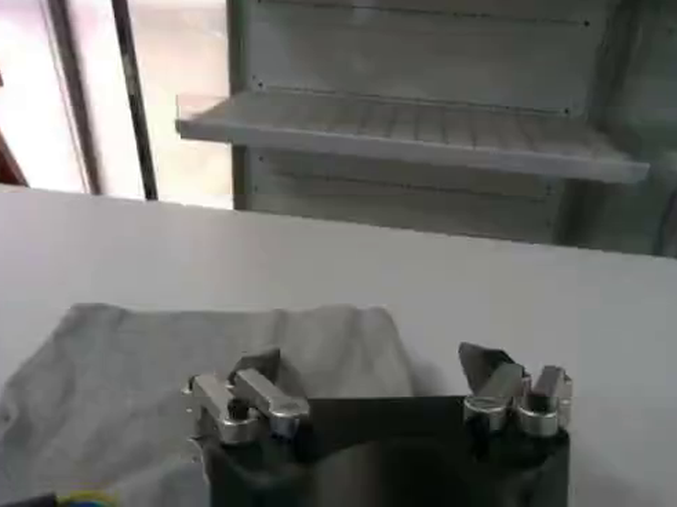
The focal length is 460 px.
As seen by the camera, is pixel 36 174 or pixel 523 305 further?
pixel 36 174

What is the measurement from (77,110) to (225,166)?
0.569 m

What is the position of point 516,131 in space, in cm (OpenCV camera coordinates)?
(38.0, -26.0, 95.6)

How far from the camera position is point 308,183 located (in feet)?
4.286

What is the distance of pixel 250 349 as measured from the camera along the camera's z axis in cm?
23.9

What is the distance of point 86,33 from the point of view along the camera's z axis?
5.019ft

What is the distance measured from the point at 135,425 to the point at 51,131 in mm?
1901

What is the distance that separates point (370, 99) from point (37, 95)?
1.283 metres

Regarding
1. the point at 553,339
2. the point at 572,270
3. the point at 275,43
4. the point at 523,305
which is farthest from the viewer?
the point at 275,43

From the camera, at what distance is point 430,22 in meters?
1.097

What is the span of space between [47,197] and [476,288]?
0.369m

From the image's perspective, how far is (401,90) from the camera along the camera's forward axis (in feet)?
3.877

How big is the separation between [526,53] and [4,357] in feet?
3.884

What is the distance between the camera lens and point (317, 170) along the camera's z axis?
4.204 ft

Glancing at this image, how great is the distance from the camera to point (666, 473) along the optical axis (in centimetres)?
17.7

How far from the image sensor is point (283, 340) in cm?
24.7

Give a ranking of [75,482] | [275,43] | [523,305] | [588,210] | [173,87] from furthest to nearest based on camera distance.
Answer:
[173,87] → [275,43] → [588,210] → [523,305] → [75,482]

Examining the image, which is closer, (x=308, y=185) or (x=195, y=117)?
(x=195, y=117)

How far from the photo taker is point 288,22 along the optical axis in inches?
45.70

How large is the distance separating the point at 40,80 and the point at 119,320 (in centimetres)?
179.8

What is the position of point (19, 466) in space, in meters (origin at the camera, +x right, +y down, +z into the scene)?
(-0.120, 0.081, 0.176)

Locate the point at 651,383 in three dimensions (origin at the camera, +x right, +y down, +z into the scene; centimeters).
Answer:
(16.1, 6.7, 22.3)

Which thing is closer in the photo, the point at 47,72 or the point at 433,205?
the point at 433,205
